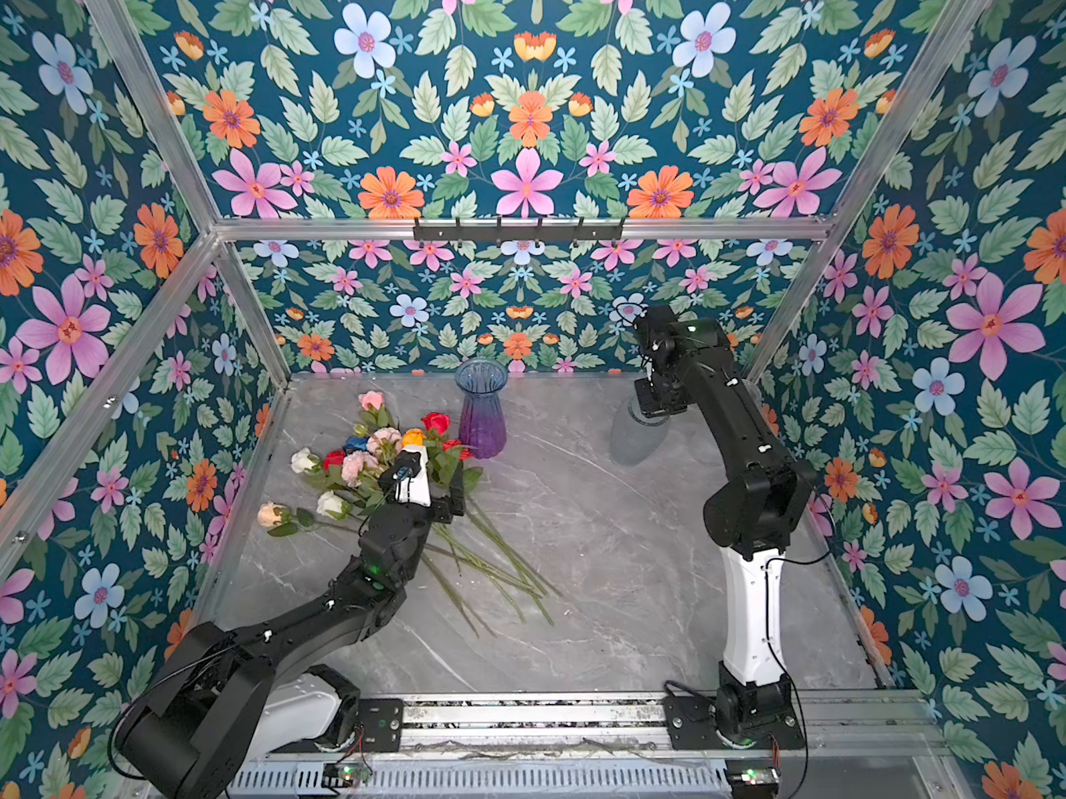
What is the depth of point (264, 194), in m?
0.903
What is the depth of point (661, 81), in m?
0.764
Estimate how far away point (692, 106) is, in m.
0.795
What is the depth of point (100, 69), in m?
0.703
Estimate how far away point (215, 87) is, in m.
0.773
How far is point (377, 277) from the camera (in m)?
1.042
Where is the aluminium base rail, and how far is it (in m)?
(520, 747), 0.737 m
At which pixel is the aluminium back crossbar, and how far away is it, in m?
(524, 231), 0.932 m
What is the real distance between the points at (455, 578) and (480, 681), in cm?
17.6
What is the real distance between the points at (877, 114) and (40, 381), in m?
1.300
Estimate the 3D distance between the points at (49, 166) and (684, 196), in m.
0.967
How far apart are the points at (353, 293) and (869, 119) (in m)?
0.991
